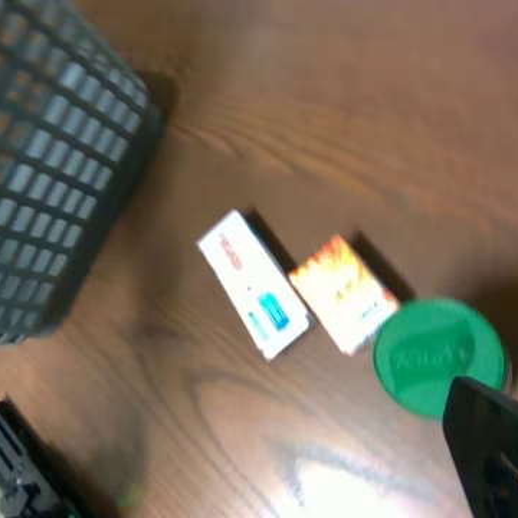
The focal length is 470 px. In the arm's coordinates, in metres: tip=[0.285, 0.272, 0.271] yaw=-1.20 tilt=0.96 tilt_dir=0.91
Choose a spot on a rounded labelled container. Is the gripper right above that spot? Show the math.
Rounded labelled container: pixel (436, 346)
Where the gripper would land: (444, 429)
Gap right in the image ≈ 0.017 m
Gap up in the image ≈ 0.043 m
Image right, in the arm's axes = (cos(yaw), sin(yaw)) = (cos(-1.20), sin(-1.20)) = (0.362, -0.932)
Image up, in the arm's axes = (-sin(yaw), cos(yaw)) = (0.932, 0.362)
Move = gap right × image right + gap up × image up = 0.017 × (0.362, -0.932) + 0.043 × (0.932, 0.362) = (0.046, 0.000) m
New position = tip + move = (0.285, 0.272) + (0.046, 0.000) = (0.331, 0.272) m
Distance to move = √(0.046² + 0.000²) = 0.046 m
Lined up (within 0.02 m)? 0.046 ≥ 0.02, so no
